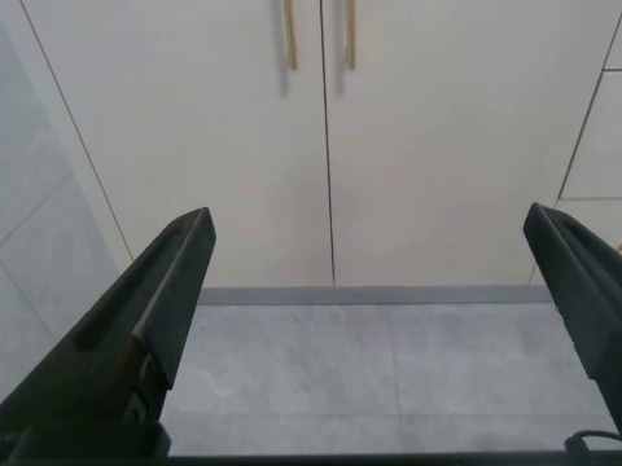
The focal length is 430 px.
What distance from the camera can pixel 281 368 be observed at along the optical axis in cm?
88.0

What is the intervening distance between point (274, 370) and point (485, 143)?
0.602m

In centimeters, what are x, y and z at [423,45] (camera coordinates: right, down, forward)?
(15.9, -26.5, 58.4)

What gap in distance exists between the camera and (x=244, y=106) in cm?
65.8

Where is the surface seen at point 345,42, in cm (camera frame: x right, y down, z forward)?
(4.9, -26.9, 59.0)

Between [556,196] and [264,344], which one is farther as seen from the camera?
[264,344]

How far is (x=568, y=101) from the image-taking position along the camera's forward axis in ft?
2.035

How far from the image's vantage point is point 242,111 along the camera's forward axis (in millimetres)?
663

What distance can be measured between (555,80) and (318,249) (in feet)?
1.634

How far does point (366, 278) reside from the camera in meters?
0.890

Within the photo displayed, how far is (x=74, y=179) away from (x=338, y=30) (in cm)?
50.9

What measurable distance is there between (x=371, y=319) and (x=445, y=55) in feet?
1.929

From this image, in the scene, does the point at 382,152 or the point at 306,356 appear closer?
the point at 382,152

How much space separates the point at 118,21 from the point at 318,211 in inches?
16.45

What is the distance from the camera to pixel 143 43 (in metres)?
0.607

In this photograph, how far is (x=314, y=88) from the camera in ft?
2.076

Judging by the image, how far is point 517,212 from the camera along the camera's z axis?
2.483 feet

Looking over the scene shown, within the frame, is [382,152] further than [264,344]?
No

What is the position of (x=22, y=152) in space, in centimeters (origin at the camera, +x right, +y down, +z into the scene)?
(-41.5, -11.7, 63.1)

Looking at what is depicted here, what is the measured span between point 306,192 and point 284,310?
0.354 m

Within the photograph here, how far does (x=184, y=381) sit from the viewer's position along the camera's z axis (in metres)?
0.870

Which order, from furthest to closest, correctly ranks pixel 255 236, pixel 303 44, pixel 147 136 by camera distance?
pixel 255 236
pixel 147 136
pixel 303 44

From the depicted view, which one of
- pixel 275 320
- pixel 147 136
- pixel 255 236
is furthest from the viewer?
pixel 275 320
